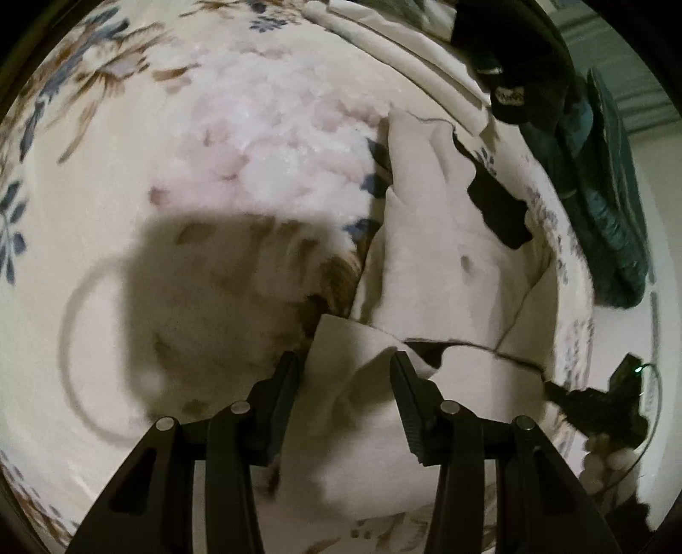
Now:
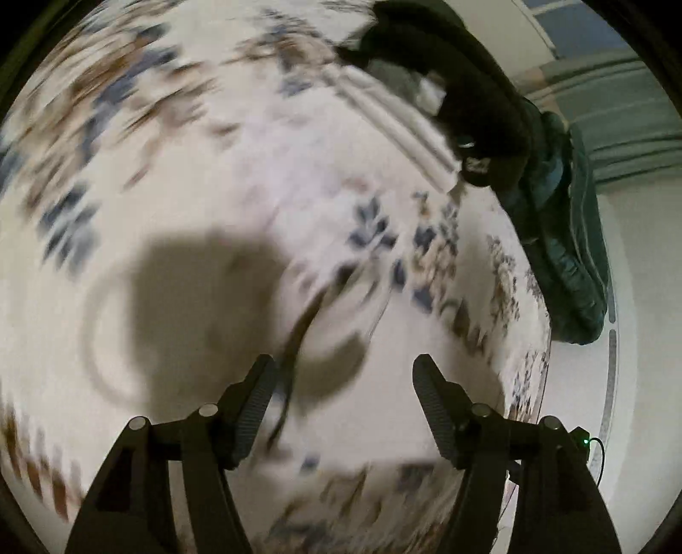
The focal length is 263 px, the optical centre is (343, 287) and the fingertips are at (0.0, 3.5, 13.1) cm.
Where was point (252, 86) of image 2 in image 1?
[213, 30]
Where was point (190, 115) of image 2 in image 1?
[135, 69]
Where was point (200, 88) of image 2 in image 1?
[149, 43]
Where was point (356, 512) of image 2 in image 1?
[397, 538]
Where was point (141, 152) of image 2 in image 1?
[77, 122]
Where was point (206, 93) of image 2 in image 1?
[155, 45]
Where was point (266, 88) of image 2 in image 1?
[231, 30]
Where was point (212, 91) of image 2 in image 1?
[162, 42]
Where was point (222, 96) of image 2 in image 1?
[175, 44]
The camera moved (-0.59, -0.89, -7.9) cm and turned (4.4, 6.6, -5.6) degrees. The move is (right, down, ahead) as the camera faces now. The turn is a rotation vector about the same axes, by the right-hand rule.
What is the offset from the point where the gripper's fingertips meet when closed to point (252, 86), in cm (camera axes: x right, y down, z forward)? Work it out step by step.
Same point in image 1: (213, 30)
Lens distortion: too large to triangulate
Estimated depth ≈ 19.2 cm
Right of the camera ≈ -9.0 cm
Down from the camera ≈ -20.0 cm
From the fingertips = (right, down, depth) - fingertips = (-9.0, -20.0, 19.2) - (0.0, 3.5, 13.1) = (-9.0, -23.5, 6.1) cm
Between the fingers? no
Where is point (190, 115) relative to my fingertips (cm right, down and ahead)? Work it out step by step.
Same point in image 1: (135, 69)
Lens distortion: too large to triangulate
Estimated depth ≈ 15.6 cm
Right of the camera ≈ -12.9 cm
Down from the camera ≈ -14.5 cm
From the fingertips = (right, down, depth) - fingertips = (-12.9, -14.5, 15.6) - (0.0, 3.5, 13.1) = (-12.9, -18.0, 2.5) cm
Between the fingers? no
